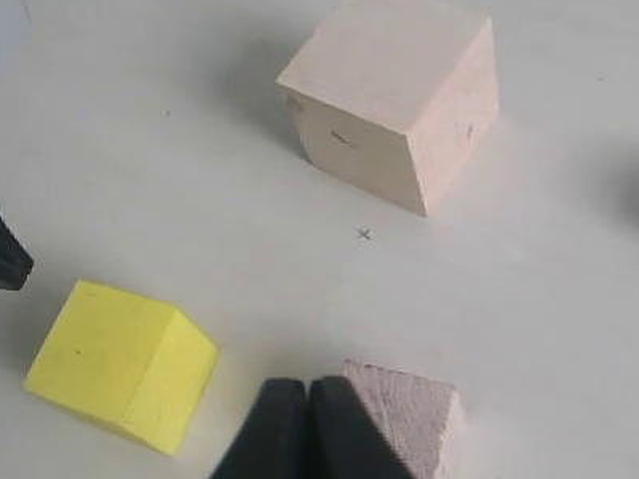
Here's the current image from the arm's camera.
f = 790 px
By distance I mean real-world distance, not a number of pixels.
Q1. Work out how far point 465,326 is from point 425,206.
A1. 6.9 cm

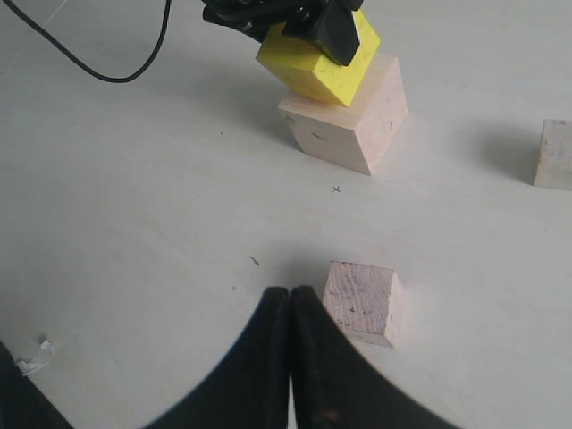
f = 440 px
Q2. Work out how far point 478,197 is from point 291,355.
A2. 32.6 cm

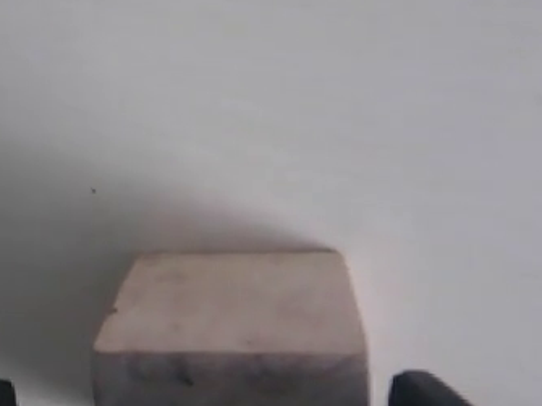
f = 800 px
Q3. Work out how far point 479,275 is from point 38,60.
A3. 8.9 cm

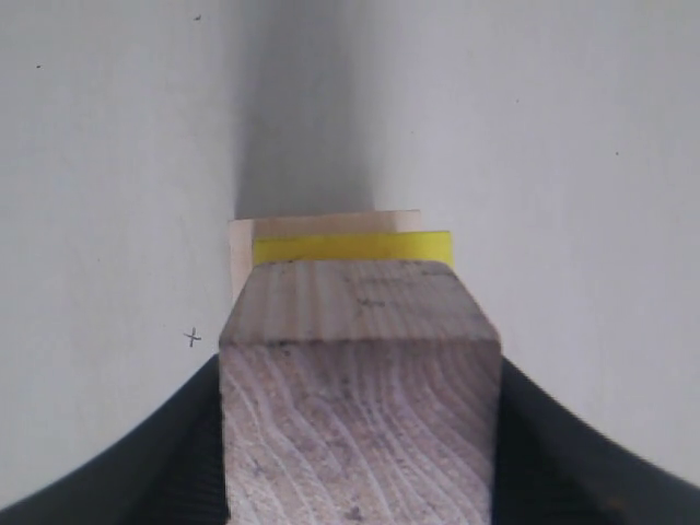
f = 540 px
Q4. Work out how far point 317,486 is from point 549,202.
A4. 27.5 cm

